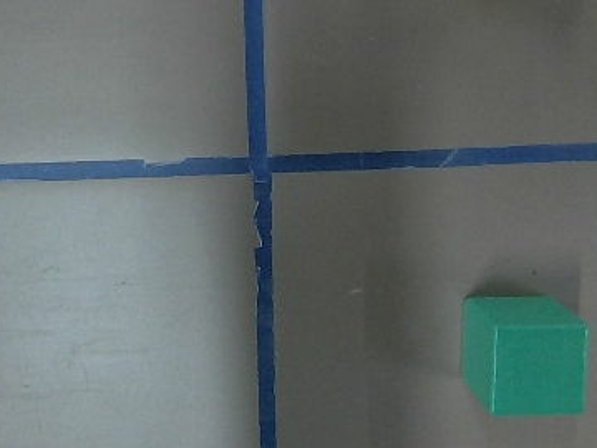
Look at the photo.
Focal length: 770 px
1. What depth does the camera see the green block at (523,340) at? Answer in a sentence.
From the viewpoint of this photo, the green block at (523,340) is 0.391 meters away.
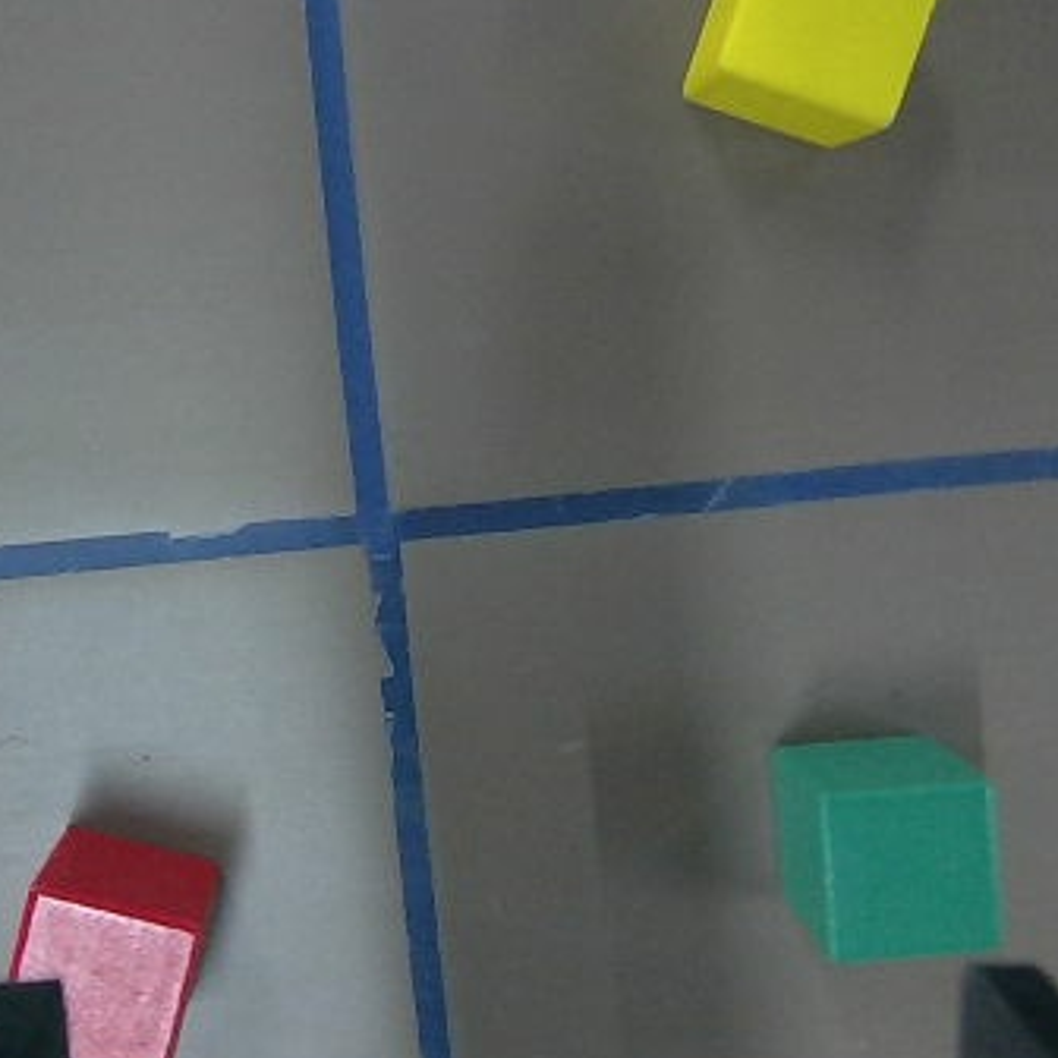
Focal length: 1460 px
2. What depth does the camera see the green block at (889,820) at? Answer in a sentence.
From the viewpoint of this photo, the green block at (889,820) is 0.390 meters away.
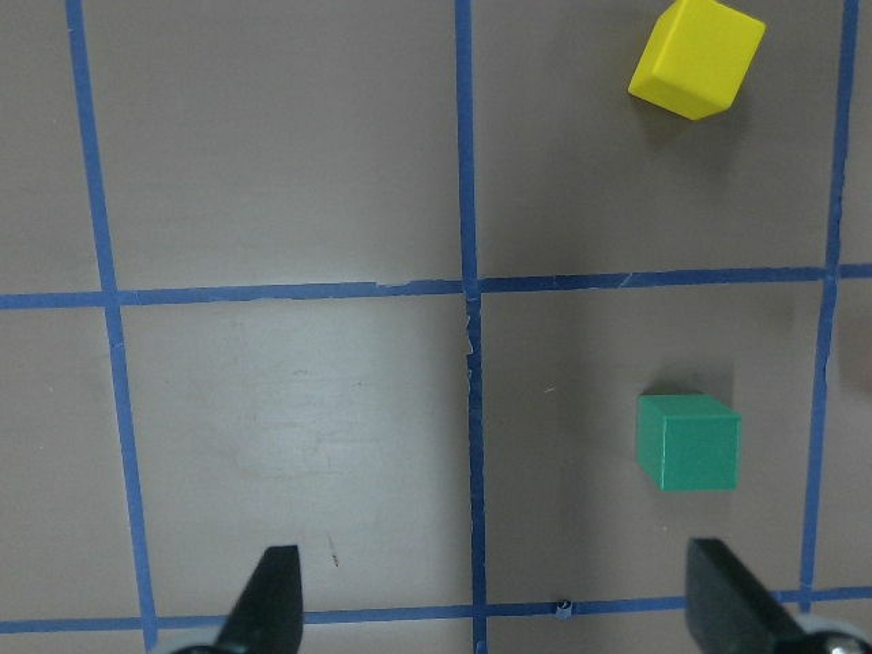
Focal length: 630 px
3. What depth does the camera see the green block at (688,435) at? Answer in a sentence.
From the viewpoint of this photo, the green block at (688,435) is 0.392 meters away.
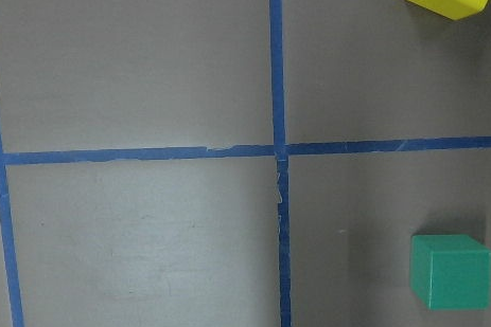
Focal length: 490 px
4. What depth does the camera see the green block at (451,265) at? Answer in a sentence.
From the viewpoint of this photo, the green block at (451,265) is 0.391 meters away.
